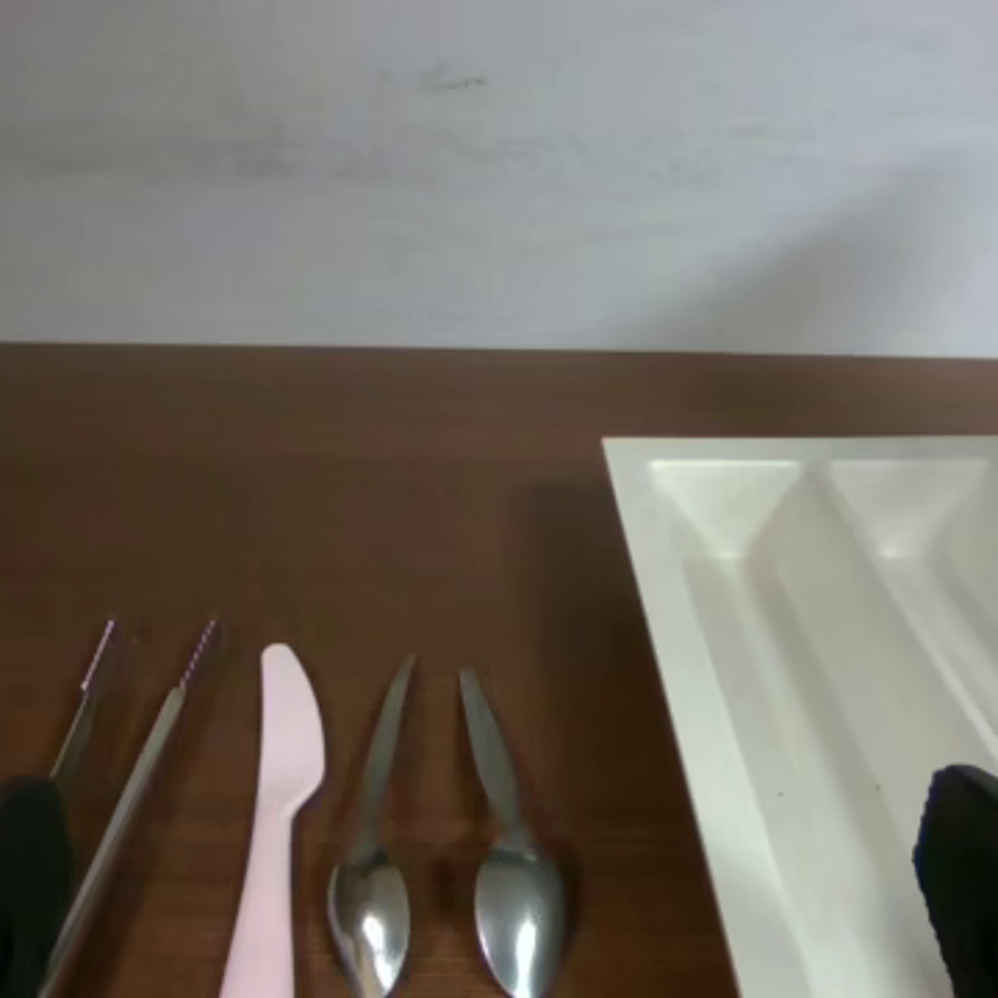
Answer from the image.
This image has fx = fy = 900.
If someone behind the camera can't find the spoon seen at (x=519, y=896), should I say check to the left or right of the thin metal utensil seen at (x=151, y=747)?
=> right
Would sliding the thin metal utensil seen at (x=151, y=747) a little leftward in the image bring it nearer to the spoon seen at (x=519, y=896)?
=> no
